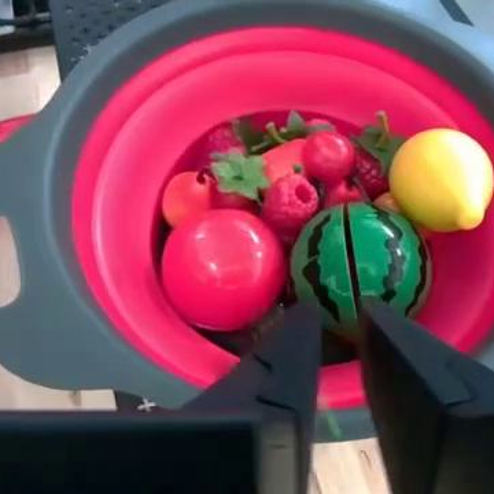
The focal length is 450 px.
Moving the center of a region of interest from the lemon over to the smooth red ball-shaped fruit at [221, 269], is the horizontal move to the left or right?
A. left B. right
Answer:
A
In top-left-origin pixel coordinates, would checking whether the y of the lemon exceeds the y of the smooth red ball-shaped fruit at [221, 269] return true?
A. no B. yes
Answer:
A
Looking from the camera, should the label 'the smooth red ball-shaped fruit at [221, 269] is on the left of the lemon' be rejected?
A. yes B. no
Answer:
B
